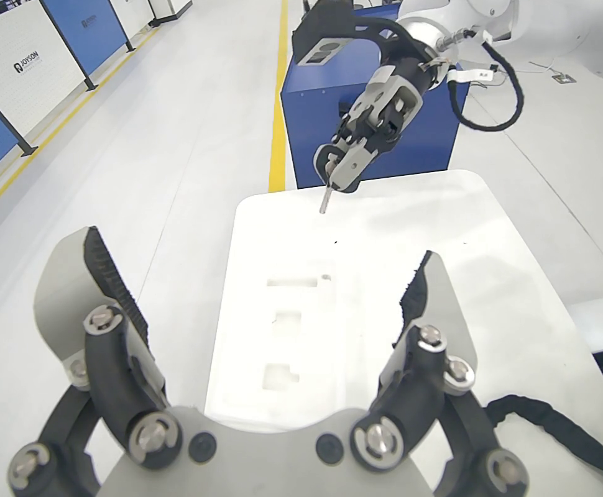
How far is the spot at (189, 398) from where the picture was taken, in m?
1.076
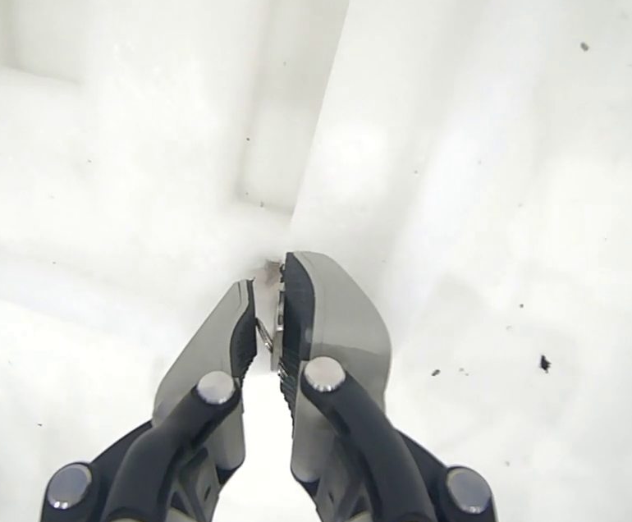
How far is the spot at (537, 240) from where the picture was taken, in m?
0.150
